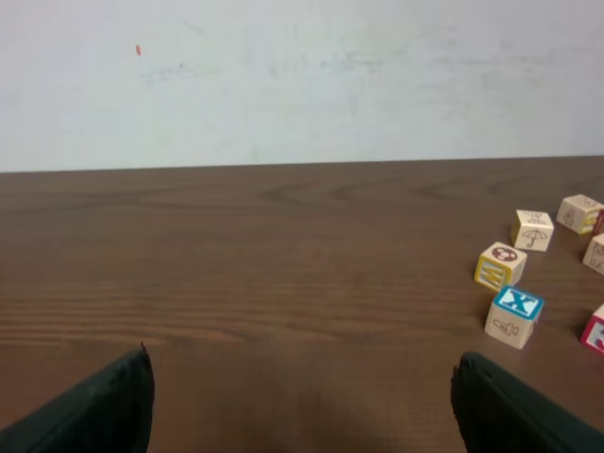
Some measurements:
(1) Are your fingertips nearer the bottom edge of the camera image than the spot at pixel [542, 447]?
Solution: no
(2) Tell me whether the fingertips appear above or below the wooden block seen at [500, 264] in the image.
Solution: below
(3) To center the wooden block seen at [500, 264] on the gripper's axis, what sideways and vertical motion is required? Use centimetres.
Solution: right by 16.6cm / down by 10.8cm
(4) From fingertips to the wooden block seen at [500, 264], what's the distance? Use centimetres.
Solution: about 30.0cm
